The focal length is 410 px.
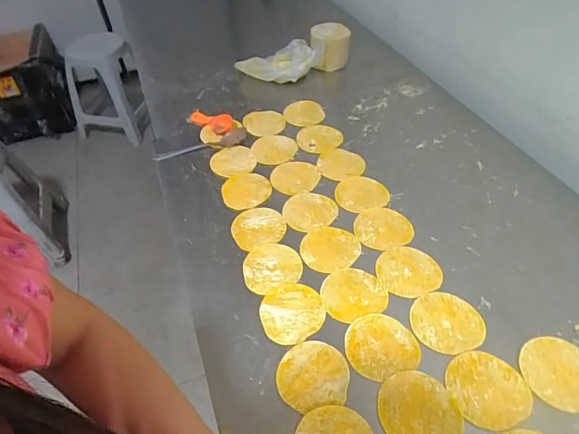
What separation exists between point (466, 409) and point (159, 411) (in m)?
0.314

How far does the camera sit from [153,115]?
856 millimetres

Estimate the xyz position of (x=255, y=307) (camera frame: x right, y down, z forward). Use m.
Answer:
(-0.044, 0.118, 0.538)

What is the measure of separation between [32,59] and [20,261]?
2.276 meters

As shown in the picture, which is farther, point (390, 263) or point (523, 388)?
point (390, 263)

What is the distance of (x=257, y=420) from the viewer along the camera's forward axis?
1.459ft

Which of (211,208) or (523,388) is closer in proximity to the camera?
(523,388)

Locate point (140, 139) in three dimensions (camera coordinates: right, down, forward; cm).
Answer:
(-72.8, -37.7, 199.1)

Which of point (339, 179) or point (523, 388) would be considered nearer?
point (523, 388)

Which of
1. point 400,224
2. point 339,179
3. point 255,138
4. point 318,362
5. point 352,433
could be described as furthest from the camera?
point 255,138

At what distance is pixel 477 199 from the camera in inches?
25.69

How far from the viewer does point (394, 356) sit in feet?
1.586

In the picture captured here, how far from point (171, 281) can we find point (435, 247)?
1.147 m

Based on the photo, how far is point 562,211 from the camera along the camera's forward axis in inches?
24.32

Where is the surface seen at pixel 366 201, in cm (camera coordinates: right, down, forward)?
(12.1, -2.4, 65.1)

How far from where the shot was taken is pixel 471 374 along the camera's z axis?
0.465 m

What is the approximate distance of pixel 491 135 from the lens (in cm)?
72.3

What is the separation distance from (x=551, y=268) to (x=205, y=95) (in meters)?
0.725

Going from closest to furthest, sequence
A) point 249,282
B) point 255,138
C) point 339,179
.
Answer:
1. point 249,282
2. point 339,179
3. point 255,138

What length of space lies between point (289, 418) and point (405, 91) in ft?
2.147

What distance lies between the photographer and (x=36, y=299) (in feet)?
0.752

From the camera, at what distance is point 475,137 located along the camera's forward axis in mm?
731

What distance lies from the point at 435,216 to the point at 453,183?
0.276ft
